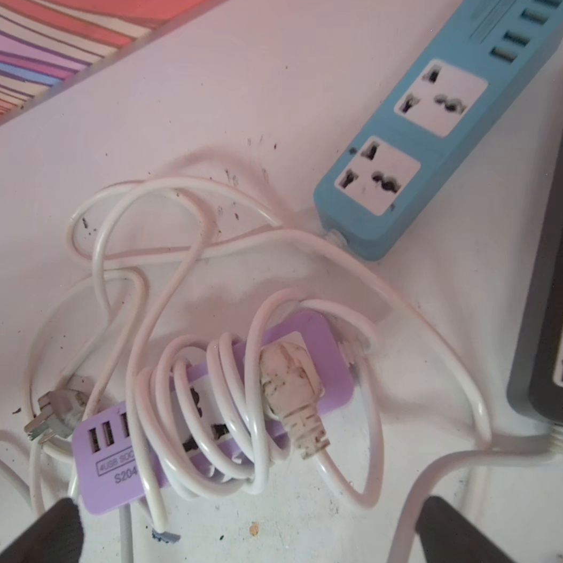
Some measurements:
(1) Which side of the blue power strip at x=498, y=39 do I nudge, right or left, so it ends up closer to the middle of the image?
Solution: Right.
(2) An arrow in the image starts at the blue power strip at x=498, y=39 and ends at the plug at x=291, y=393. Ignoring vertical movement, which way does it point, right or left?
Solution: Left.
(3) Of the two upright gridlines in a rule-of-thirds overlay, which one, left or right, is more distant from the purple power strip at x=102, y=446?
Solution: Right.
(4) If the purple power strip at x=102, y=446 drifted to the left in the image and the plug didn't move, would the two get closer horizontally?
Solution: No.
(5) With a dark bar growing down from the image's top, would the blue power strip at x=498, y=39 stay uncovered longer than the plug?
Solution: No.
